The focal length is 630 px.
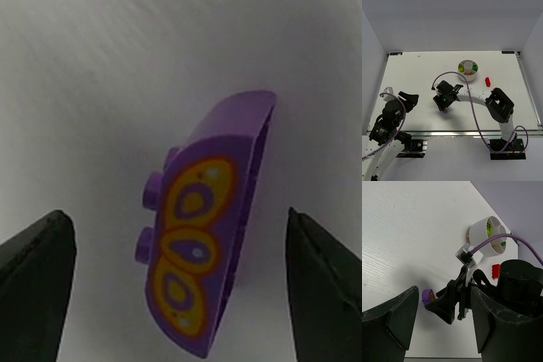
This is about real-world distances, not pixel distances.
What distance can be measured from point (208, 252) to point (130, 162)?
45 mm

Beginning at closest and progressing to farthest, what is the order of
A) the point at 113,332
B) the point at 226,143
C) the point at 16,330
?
the point at 16,330
the point at 226,143
the point at 113,332

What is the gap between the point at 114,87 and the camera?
170 mm

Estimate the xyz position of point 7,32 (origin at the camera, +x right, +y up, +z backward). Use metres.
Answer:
(-0.047, 0.041, -0.172)

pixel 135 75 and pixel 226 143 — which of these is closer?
pixel 226 143

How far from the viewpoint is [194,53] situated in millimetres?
159

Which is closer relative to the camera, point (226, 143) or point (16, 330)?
point (16, 330)

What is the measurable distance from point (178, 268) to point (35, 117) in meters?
0.065

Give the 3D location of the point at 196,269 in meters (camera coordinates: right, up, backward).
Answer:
(0.004, -0.021, -0.148)

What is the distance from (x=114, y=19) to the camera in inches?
6.37

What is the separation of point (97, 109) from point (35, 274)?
0.220ft

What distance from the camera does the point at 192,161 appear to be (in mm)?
138

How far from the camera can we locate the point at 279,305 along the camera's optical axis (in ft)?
0.607

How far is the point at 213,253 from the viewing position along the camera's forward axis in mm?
145

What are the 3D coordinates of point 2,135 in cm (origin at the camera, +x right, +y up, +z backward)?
(-5.3, 1.4, -18.7)

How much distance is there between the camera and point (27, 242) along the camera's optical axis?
0.122 meters

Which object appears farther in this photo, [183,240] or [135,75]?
[135,75]

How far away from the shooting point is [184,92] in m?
0.165

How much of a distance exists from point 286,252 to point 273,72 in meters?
0.046

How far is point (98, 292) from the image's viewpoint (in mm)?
202

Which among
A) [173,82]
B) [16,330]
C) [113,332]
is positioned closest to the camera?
[16,330]

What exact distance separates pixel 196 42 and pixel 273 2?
22mm
